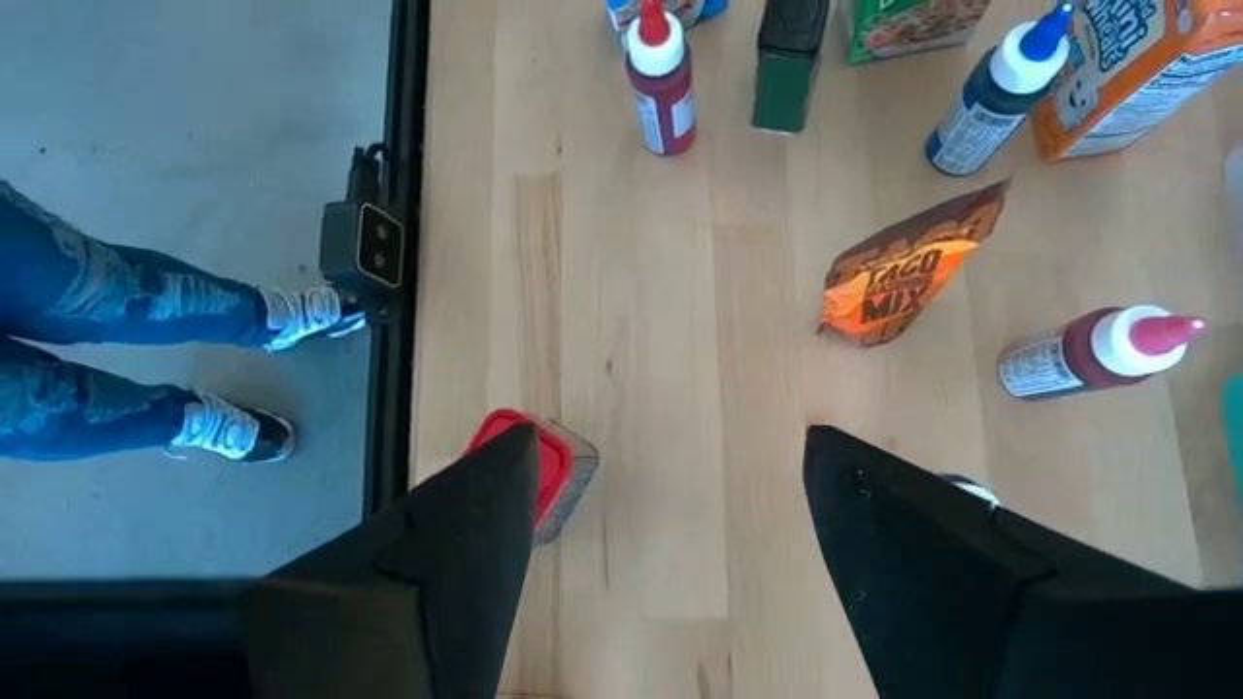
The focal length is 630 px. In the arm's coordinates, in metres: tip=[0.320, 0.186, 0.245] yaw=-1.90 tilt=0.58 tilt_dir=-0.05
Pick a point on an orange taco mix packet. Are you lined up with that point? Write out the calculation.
Orange taco mix packet: at (890, 272)
Where the gripper would land: (719, 465)
Error right in the picture ≈ 0.082 m
Error up in the picture ≈ 0.085 m
Picture right, in the arm's axes = (cos(yaw), sin(yaw)) = (cos(-1.90), sin(-1.90)) = (-0.323, -0.946)
Picture up, in the arm's axes = (-sin(yaw), cos(yaw)) = (0.946, -0.323)
Move = error right × picture right + error up × picture up = 0.082 × (-0.323, -0.946) + 0.085 × (0.946, -0.323) = (0.054, -0.105) m
New position = tip + move = (0.320, 0.186) + (0.054, -0.105) = (0.374, 0.081) m
Distance to move = √(0.054² + (-0.105)²) = 0.118 m
Lined up (within 0.02 m)? 0.118 ≥ 0.02, so no
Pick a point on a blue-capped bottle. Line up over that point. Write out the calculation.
Blue-capped bottle: at (1020, 65)
Where the gripper would land: (719, 465)
Error right in the picture ≈ 0.140 m
Error up in the picture ≈ 0.174 m
Picture right, in the arm's axes = (cos(yaw), sin(yaw)) = (cos(-1.90), sin(-1.90)) = (-0.323, -0.946)
Picture up, in the arm's axes = (-sin(yaw), cos(yaw)) = (0.946, -0.323)
Move = error right × picture right + error up × picture up = 0.140 × (-0.323, -0.946) + 0.174 × (0.946, -0.323) = (0.119, -0.189) m
New position = tip + move = (0.320, 0.186) + (0.119, -0.189) = (0.439, -0.003) m
Distance to move = √(0.119² + (-0.189)²) = 0.223 m
Lined up already (within 0.02 m)? 0.223 ≥ 0.02, so no
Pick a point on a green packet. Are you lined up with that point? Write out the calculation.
Green packet: at (896, 28)
Where the gripper would land: (719, 465)
Error right in the picture ≈ 0.109 m
Error up in the picture ≈ 0.246 m
Picture right, in the arm's axes = (cos(yaw), sin(yaw)) = (cos(-1.90), sin(-1.90)) = (-0.323, -0.946)
Picture up, in the arm's axes = (-sin(yaw), cos(yaw)) = (0.946, -0.323)
Move = error right × picture right + error up × picture up = 0.109 × (-0.323, -0.946) + 0.246 × (0.946, -0.323) = (0.198, -0.183) m
New position = tip + move = (0.320, 0.186) + (0.198, -0.183) = (0.518, 0.003) m
Distance to move = √(0.198² + (-0.183)²) = 0.270 m
Lined up (within 0.02 m)? 0.270 ≥ 0.02, so no
